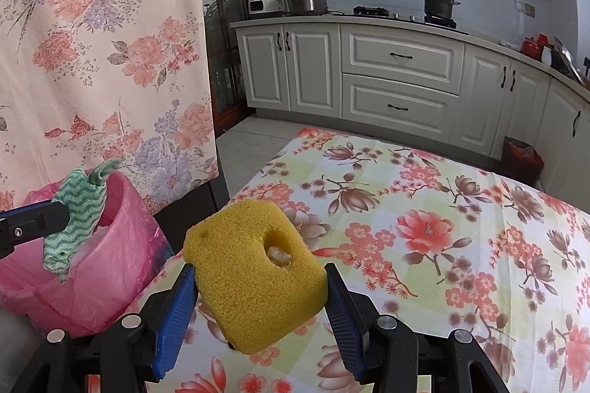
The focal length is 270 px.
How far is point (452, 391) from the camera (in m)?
0.044
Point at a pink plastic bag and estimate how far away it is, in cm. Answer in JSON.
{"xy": [123, 259], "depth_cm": 26.0}
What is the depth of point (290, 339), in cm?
21.4
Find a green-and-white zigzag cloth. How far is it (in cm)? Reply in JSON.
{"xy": [82, 193], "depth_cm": 14.0}
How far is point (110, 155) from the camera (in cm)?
46.6
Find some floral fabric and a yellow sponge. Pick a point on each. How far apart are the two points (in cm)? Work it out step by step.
Floral fabric: pixel (58, 35), depth ≈ 28.5 cm
Yellow sponge: pixel (258, 300), depth ≈ 10.3 cm
Offset in the image plane ≈ 46.5 cm
Depth offset = 28.5 - 10.3 = 18.2 cm
Total distance = sqrt(offset in the image plane^2 + depth offset^2) = sqrt(46.5^2 + 18.2^2) = 49.9 cm
